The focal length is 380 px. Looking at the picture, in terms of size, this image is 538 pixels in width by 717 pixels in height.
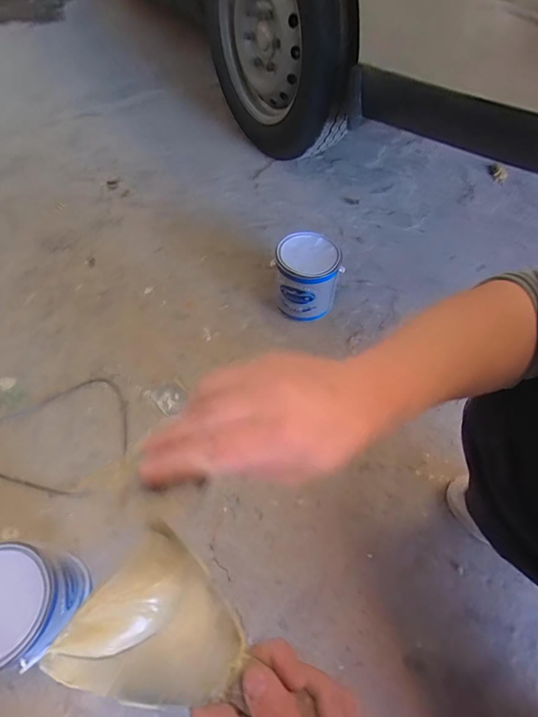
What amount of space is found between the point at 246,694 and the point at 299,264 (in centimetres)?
75.7

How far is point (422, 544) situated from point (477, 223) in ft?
3.362

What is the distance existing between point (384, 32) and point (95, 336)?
92.8cm

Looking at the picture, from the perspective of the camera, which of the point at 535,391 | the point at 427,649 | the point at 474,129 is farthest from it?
the point at 474,129

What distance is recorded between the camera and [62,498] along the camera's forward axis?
0.734 m

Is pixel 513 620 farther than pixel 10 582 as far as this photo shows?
Yes

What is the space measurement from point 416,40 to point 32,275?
106.7 centimetres

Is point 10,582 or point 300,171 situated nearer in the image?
point 10,582

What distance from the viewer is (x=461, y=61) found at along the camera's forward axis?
61.6 centimetres

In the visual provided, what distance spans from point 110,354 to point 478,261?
1054 millimetres

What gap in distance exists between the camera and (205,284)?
1020mm

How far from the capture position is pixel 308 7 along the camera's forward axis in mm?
901

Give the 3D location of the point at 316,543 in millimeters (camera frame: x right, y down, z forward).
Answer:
(88, 341, 692)

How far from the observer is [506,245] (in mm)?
1185

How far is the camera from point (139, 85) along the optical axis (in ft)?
5.657

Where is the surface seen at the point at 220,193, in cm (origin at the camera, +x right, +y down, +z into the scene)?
(-15.7, -53.4, 121.7)

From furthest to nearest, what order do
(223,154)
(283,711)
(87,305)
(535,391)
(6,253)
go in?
(223,154) > (6,253) > (87,305) > (535,391) > (283,711)

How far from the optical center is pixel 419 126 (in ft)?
2.765

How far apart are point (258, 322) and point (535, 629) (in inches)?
31.57

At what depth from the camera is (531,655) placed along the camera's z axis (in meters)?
0.619

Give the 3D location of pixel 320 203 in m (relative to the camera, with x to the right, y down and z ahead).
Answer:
(0.171, -0.513, 1.248)

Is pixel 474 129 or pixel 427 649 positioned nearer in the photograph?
pixel 427 649

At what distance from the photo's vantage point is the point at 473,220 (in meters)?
1.233
